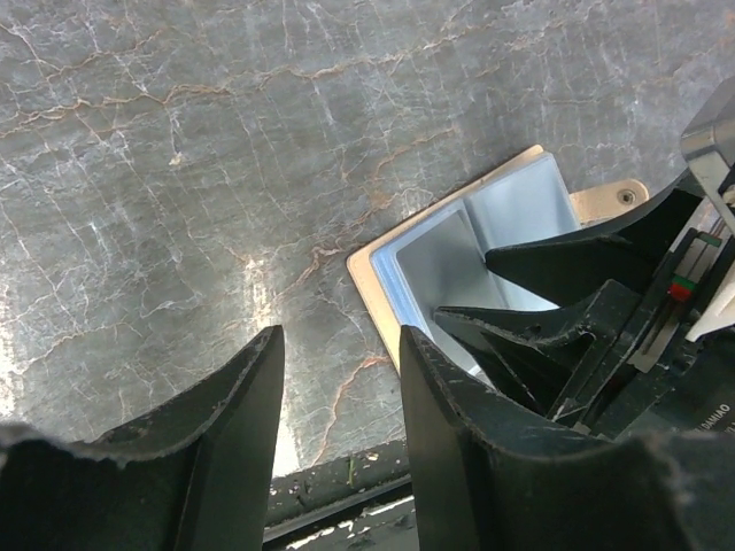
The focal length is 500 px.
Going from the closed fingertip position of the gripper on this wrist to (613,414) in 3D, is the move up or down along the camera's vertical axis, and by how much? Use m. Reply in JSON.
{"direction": "down", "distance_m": 0.035}

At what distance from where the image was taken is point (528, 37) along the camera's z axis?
32.1 cm

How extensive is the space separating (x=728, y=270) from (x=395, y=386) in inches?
6.59

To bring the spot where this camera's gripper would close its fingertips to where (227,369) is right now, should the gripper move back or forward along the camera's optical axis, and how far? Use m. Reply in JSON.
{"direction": "back", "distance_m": 0.043}

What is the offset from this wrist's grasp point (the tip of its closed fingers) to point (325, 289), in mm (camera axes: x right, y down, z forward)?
(-14, -12, 108)

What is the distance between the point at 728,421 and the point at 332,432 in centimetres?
17.1

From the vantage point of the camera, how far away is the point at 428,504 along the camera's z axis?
0.319 ft

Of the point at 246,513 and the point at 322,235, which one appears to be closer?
the point at 246,513

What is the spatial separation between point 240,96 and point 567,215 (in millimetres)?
219

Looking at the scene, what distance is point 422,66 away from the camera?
281 millimetres

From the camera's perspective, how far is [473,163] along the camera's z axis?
0.302 meters

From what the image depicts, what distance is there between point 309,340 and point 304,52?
145 millimetres

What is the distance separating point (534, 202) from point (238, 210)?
0.185 meters

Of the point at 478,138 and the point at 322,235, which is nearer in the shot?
the point at 322,235

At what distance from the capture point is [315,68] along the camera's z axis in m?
0.250

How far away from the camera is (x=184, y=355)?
0.223 m

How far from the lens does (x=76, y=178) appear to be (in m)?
0.200

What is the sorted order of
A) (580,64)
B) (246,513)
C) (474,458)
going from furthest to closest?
(580,64), (246,513), (474,458)

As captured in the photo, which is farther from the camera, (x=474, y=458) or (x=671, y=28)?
(x=671, y=28)

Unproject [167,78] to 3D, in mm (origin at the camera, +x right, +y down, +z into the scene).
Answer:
(-89, -87, 216)

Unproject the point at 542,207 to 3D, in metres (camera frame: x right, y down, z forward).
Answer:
(0.110, -0.043, 0.319)

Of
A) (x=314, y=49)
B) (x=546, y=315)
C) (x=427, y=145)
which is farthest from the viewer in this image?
(x=427, y=145)

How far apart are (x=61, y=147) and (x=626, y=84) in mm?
369

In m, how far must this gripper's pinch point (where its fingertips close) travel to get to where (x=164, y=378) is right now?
0.113

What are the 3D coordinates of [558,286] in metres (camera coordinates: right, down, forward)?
(0.100, 0.006, 0.265)

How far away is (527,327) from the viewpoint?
21.0cm

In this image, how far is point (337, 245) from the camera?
259mm
